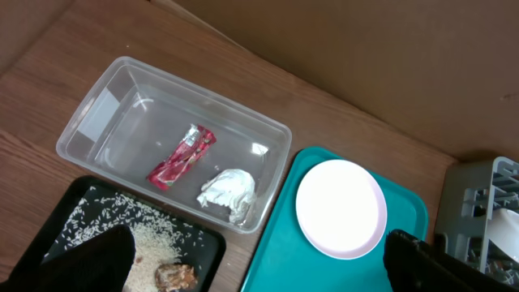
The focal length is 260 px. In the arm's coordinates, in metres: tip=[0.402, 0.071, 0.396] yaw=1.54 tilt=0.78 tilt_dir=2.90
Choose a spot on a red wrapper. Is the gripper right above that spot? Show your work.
Red wrapper: at (193, 146)
Going straight down, the gripper lands at: (212, 231)
Gap right in the picture ≈ -0.046 m
Gap up in the picture ≈ 0.147 m
Picture right, in the arm's axes = (cos(yaw), sin(yaw)) = (cos(1.54), sin(1.54)) = (0.031, 1.000)
Picture up, in the arm's axes = (-sin(yaw), cos(yaw)) = (-1.000, 0.031)
Move = gap right × picture right + gap up × picture up = -0.046 × (0.031, 1.000) + 0.147 × (-1.000, 0.031) = (-0.148, -0.041) m
New position = tip + move = (0.402, 0.071) + (-0.148, -0.041) = (0.254, 0.030) m
Length of the move = √((-0.148)² + (-0.041)²) = 0.154 m
Lined up (within 0.02 m)? 0.154 ≥ 0.02, so no
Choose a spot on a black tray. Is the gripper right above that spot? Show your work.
Black tray: at (203, 246)
Going straight down, the gripper lands at: (212, 231)
Gap right in the picture ≈ -0.015 m
Gap up in the picture ≈ -0.025 m
Picture right, in the arm's axes = (cos(yaw), sin(yaw)) = (cos(1.54), sin(1.54)) = (0.031, 1.000)
Picture up, in the arm's axes = (-sin(yaw), cos(yaw)) = (-1.000, 0.031)
Move = gap right × picture right + gap up × picture up = -0.015 × (0.031, 1.000) + (-0.025) × (-1.000, 0.031) = (0.025, -0.016) m
New position = tip + move = (0.402, 0.071) + (0.025, -0.016) = (0.427, 0.055) m
Length of the move = √(0.025² + (-0.016)²) = 0.030 m
Lined up (within 0.02 m)? 0.030 ≥ 0.02, so no
